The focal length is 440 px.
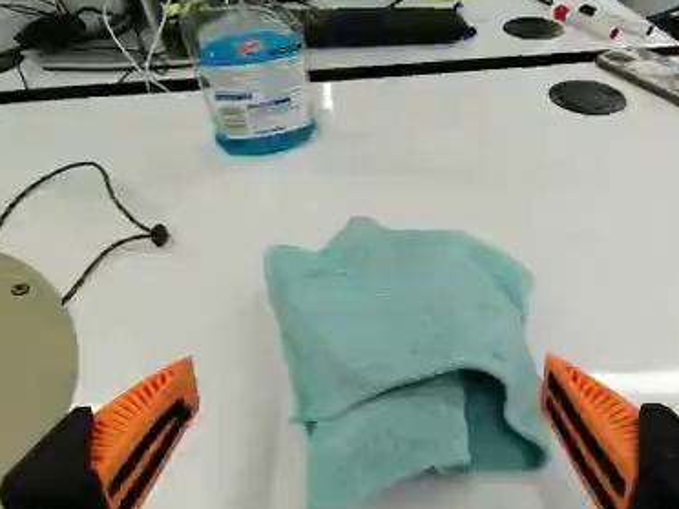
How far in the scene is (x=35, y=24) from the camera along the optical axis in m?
0.65

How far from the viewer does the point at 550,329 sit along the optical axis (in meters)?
0.30

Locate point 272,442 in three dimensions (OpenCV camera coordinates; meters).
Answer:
(-0.038, 0.109, 0.250)

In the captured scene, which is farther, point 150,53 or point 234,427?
point 150,53

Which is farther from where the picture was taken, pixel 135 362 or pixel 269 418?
pixel 135 362

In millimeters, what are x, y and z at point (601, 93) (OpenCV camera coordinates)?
(326, -200, 532)

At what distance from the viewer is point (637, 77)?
540 mm

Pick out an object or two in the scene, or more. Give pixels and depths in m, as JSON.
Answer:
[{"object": "green towel", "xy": [411, 329], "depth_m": 0.218}, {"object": "white table", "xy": [637, 223], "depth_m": 0.367}]

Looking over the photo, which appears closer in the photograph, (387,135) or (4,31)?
(387,135)

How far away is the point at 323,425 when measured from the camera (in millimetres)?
208

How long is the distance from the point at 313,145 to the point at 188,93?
0.21 meters

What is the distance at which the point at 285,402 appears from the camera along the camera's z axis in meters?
0.27

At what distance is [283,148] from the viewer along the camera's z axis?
480 millimetres

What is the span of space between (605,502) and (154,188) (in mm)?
432

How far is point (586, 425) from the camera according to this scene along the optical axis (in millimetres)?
135

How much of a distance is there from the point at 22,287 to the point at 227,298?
0.521 feet

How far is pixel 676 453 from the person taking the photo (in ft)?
0.35

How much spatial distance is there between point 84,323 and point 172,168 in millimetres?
199
